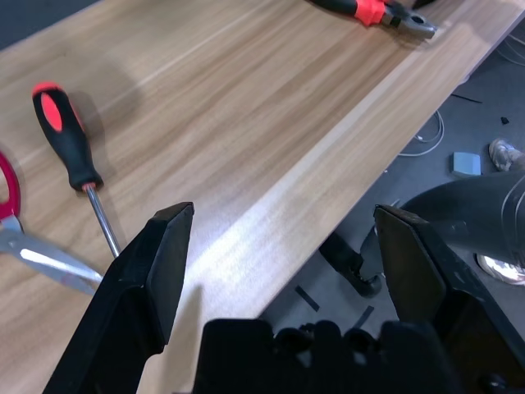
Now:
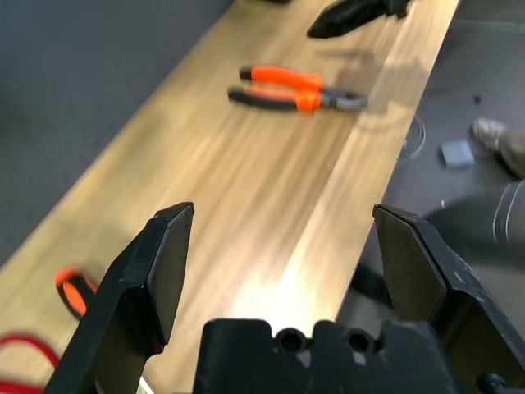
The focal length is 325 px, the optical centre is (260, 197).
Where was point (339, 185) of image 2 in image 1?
[374, 106]
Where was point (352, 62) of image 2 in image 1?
out of view
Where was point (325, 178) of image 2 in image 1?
[362, 94]
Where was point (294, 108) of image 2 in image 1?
[352, 16]
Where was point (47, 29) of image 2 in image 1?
out of view
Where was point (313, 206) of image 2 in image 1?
[342, 117]
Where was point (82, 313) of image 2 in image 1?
[55, 133]
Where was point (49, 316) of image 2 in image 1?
[16, 131]
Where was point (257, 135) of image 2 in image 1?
[303, 28]
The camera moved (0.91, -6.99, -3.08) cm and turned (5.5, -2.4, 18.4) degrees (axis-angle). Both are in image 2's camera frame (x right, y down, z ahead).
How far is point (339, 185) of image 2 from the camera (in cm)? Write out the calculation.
In image 1: (374, 106)
Lens distortion: small
Without the rotation = (374, 106) rotated by (-5.5, 2.4, -18.4) degrees = (357, 105)
Parallax in y = 105 - 185 = -80 px
Pixels from centre = 105 - 197 = -92 px
Depth = (focal length · move down - pixels from centre · move ahead) / parallax = (325 · (-6.99) - (-92) · (-3.08)) / (-80) = (-2271.75 - 283.36) / (-80) = -2555.11 / (-80) = 31.9 cm
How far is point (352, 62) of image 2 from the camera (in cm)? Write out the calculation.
In image 1: out of view, so can't triangulate
Estimated depth ≈ 39.1 cm
